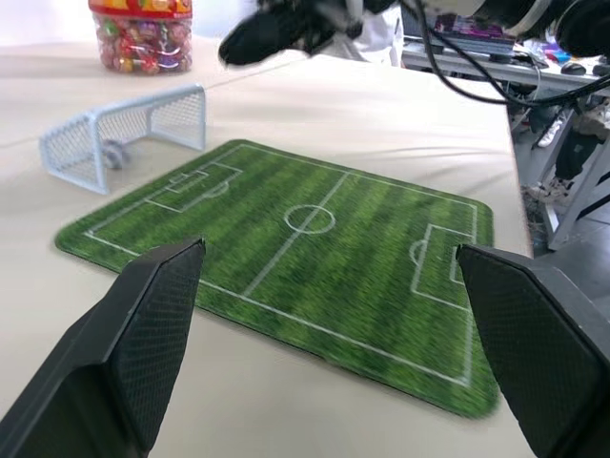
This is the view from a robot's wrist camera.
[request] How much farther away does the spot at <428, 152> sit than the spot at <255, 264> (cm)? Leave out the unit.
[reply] 18.1
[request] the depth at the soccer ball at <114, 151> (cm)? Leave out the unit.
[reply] 29.6
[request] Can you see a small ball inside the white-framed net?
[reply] Yes, there is one.
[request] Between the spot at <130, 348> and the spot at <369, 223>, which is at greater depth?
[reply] spot at <369, 223>
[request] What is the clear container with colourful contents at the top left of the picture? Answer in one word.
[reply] Jar
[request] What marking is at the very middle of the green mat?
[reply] There is a white circle with a line running through it.
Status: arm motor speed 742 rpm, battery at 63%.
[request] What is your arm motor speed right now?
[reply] My arm motor speed is 742 rpm.
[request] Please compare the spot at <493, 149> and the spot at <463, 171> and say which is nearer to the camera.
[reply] spot at <463, 171>
